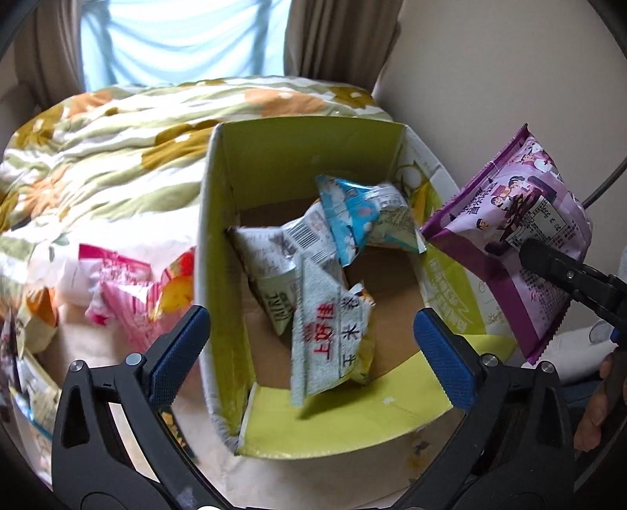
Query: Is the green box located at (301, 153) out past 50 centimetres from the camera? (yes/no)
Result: No.
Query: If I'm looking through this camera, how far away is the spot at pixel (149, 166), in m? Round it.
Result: Somewhere near 0.55 metres.
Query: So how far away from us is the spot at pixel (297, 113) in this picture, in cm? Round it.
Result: Somewhere near 77 centimetres.
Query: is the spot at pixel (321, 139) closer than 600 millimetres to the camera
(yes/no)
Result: Yes.
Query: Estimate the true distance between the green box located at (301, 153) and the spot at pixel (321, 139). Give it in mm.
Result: ~31 millimetres
